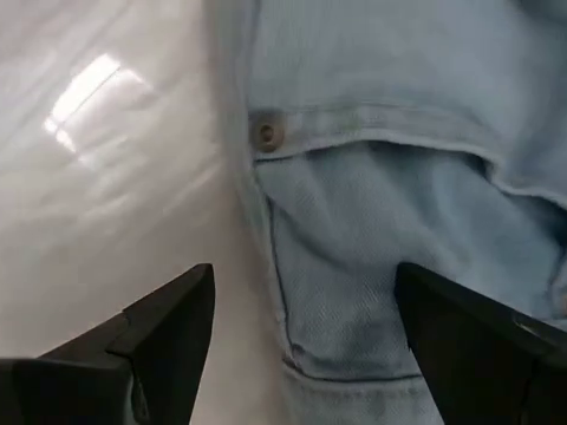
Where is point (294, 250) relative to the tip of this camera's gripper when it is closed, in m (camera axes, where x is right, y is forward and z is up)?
(-0.003, 0.004, 0.009)

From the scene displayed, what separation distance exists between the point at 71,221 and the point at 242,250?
5.4cm

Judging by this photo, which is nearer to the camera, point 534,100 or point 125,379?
point 125,379

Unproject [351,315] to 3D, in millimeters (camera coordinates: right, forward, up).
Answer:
(20, 111, -30)

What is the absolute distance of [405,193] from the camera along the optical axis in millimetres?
114

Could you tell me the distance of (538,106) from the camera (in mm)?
129

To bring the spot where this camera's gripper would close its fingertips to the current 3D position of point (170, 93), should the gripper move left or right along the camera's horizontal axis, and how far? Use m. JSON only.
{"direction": "left", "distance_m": 0.042}

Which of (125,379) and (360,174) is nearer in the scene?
(125,379)

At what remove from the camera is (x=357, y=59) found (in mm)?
114

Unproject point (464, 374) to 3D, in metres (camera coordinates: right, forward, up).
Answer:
(0.036, 0.076, -0.032)

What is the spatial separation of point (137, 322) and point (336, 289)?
6.1 centimetres

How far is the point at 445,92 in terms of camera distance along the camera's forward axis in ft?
0.389

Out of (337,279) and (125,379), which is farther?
(337,279)

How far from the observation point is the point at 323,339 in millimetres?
112

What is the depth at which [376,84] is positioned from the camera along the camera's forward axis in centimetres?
11.4

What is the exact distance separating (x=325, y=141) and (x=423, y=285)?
0.046 meters

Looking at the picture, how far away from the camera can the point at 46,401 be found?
3.8cm

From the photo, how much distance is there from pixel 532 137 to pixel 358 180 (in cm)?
6.5

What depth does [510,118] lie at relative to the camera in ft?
0.415

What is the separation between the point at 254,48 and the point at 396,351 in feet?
0.316

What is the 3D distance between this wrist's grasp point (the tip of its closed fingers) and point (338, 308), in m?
0.013

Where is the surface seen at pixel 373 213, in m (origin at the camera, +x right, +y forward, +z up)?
(0.026, 0.110, 0.000)

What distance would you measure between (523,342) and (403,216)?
0.053 meters

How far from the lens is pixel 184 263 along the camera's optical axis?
4.85 inches
